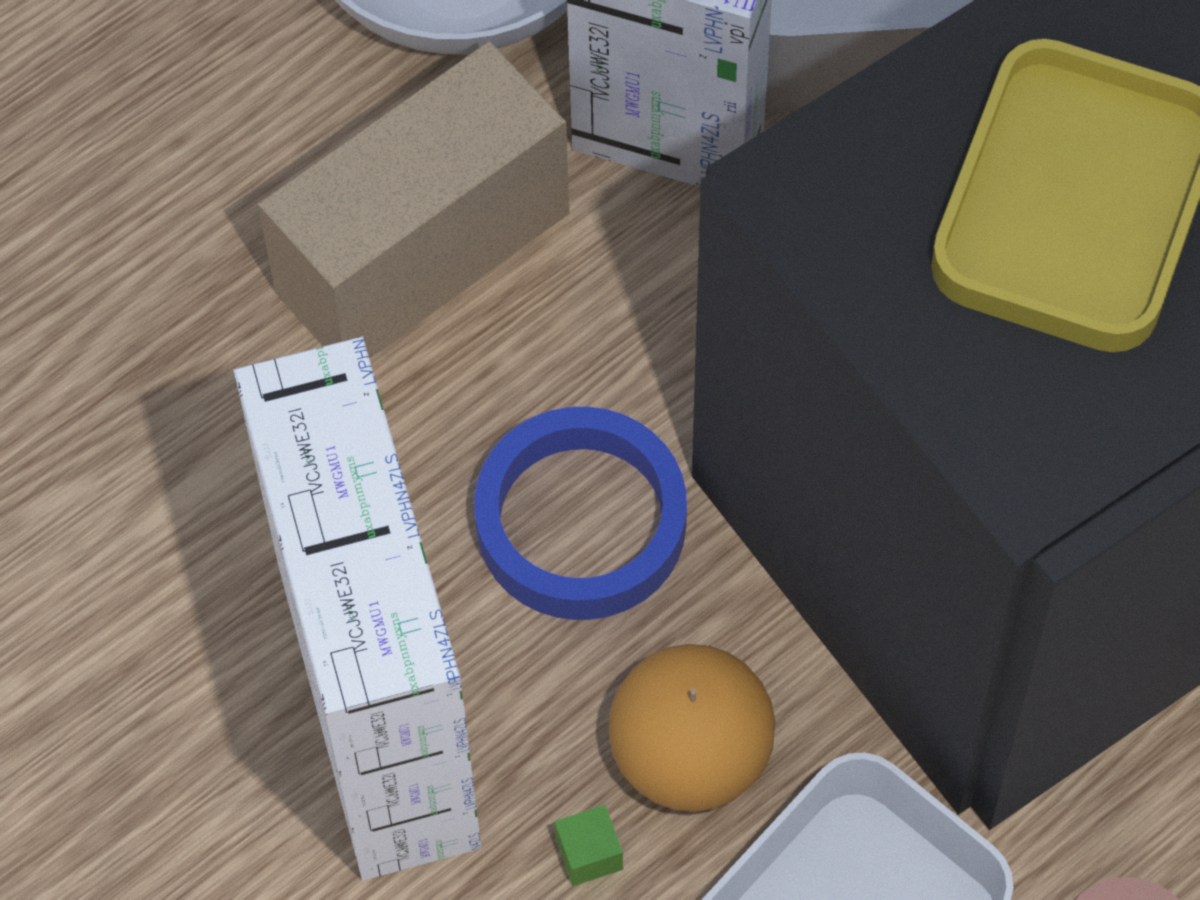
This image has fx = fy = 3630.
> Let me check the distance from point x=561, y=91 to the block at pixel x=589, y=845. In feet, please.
1.3 ft
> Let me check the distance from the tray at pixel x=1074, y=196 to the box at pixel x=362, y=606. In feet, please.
1.1 ft
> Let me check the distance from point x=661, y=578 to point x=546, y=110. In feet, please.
0.7 ft
